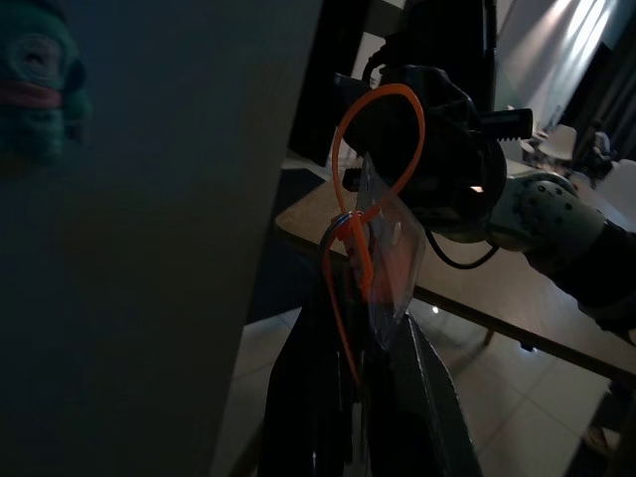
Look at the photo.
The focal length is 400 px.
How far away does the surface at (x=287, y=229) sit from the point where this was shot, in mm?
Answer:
479mm.
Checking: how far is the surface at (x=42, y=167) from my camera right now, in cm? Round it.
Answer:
29cm.
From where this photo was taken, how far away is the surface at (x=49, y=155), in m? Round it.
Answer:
0.25m.
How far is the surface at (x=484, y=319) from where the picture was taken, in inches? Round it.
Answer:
18in.
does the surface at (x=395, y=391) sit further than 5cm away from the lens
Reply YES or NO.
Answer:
YES.
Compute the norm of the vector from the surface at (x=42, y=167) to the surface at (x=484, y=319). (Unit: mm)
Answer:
446mm.
